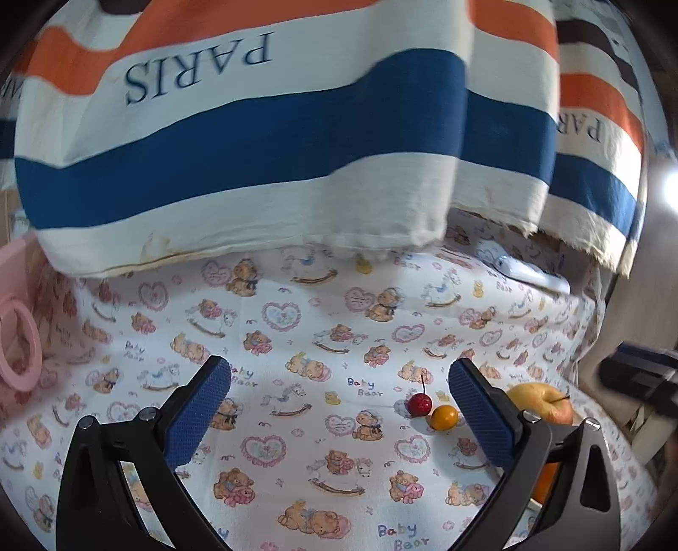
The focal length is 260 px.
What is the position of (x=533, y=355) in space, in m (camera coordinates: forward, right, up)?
(0.340, 0.336, -0.125)

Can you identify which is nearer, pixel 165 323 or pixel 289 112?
pixel 289 112

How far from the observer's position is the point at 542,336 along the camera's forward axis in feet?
1.054

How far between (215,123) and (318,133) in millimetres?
73

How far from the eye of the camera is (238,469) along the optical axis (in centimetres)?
14.9

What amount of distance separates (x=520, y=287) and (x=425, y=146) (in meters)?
0.252

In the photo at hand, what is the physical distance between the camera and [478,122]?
0.523 feet

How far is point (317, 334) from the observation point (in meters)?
0.253

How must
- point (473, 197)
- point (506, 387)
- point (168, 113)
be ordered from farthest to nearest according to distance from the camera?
point (506, 387) > point (473, 197) > point (168, 113)

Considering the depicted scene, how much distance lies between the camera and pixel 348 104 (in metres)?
0.133

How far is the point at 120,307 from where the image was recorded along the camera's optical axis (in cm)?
20.3

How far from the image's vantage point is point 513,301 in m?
0.265

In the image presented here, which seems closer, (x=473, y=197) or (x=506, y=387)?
(x=473, y=197)

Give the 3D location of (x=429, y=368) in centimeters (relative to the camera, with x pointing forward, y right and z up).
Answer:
(30.6, 11.7, -10.9)

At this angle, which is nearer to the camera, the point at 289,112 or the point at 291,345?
the point at 289,112

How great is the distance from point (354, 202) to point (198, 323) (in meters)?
0.200

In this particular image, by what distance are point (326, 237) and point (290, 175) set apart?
4.9 cm

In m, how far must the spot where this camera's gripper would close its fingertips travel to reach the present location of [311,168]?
0.112

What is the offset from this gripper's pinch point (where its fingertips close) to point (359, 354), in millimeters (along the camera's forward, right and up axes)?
(151, 25, -46)

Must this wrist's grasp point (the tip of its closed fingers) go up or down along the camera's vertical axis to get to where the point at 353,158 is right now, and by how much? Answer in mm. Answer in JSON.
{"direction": "up", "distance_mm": 102}

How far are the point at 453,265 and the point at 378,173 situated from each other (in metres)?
0.174

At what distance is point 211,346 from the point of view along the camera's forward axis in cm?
24.9

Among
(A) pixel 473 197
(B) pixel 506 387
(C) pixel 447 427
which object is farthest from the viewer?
(B) pixel 506 387

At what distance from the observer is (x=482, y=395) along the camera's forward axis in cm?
7.8

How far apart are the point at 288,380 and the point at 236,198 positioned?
0.608ft

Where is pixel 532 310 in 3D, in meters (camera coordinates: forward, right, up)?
(0.278, 0.263, -0.038)

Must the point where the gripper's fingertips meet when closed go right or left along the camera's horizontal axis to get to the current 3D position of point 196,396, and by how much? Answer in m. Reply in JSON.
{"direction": "left", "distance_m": 0.050}
